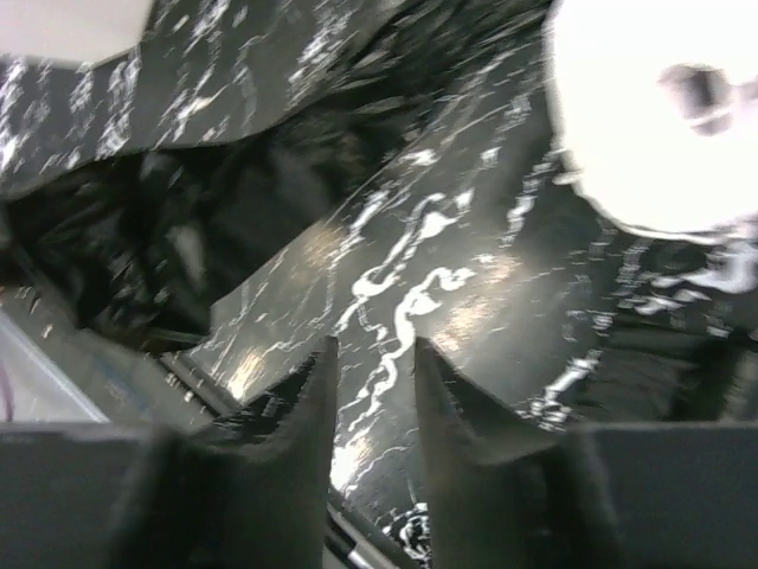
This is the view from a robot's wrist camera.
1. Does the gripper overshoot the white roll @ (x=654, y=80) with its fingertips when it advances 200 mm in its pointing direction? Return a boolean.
true
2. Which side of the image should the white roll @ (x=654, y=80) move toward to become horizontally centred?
left
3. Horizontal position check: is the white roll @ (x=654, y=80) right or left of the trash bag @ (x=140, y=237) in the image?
right
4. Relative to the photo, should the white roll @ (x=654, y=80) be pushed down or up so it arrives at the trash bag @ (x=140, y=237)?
down
